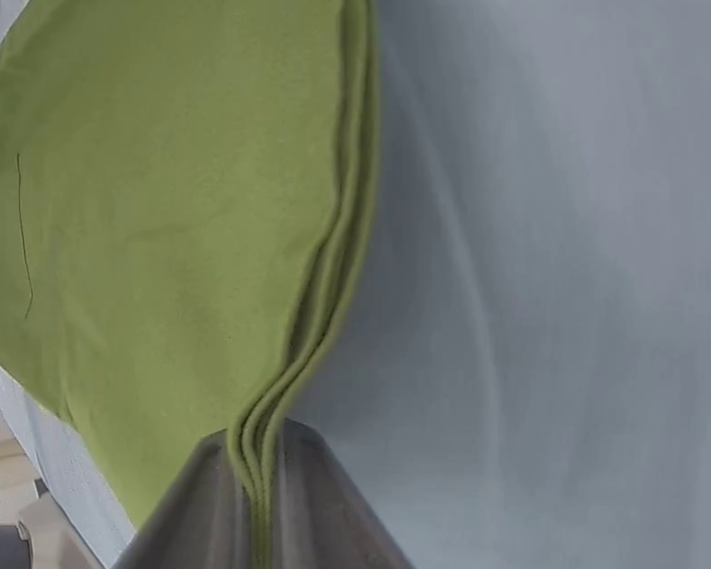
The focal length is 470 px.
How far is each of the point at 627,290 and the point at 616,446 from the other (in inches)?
1.24

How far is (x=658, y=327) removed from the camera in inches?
3.26

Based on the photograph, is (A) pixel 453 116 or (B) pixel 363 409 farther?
(B) pixel 363 409

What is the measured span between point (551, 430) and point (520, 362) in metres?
0.016

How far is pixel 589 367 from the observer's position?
0.093 m

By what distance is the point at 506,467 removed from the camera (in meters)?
0.108

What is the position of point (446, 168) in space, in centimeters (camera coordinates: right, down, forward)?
(2.1, -2.5, 10.3)

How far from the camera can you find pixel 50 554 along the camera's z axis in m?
0.430

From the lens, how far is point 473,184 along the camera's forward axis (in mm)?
100

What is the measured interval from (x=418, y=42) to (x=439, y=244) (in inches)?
1.83

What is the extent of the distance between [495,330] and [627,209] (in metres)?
0.037

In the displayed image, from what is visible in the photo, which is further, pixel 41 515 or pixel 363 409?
pixel 41 515

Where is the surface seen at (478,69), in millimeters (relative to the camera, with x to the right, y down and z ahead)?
(27, -44, 93)

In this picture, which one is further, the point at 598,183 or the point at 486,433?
the point at 486,433

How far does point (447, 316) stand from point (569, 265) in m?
0.031

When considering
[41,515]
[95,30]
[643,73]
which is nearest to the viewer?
[643,73]

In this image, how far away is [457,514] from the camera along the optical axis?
0.391 ft

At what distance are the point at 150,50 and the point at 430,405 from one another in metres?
0.144

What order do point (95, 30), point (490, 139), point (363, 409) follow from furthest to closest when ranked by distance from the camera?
1. point (95, 30)
2. point (363, 409)
3. point (490, 139)

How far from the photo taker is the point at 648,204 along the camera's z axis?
0.080m

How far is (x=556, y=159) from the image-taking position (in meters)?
0.088

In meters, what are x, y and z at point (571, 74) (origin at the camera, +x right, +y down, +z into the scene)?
(0.043, -0.038, 0.082)

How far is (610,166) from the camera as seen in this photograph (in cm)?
8.2
